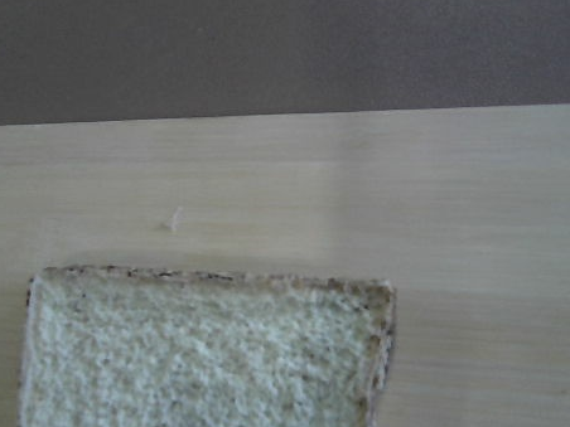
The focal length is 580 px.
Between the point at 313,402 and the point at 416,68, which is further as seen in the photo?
the point at 416,68

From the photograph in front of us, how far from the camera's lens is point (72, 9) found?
23.4 centimetres

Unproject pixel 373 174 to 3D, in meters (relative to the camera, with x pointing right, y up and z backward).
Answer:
(0.027, 0.012, -0.175)

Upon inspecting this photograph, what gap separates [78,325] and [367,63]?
126mm

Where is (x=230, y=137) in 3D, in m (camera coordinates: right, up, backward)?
(-0.018, 0.025, -0.192)

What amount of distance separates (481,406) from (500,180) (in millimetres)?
62

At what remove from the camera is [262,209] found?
0.182m

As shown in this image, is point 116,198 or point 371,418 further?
point 116,198

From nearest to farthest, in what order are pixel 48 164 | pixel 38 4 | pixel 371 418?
pixel 371 418
pixel 48 164
pixel 38 4

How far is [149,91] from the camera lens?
0.214 meters

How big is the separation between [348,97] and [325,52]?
0.019 meters

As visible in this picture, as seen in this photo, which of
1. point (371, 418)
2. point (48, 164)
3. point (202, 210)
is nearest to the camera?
point (371, 418)

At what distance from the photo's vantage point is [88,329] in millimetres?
181

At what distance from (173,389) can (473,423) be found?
84 millimetres

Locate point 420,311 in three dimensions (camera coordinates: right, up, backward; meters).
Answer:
(0.038, -0.027, -0.160)

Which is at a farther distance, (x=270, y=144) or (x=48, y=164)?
(x=48, y=164)

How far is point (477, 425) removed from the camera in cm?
14.9

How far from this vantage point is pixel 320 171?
18.0 centimetres

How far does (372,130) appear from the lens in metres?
0.180

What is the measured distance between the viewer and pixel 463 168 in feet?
0.552

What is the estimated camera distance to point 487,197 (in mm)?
164

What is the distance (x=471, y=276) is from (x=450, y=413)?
0.037 m

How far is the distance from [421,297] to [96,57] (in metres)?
0.152
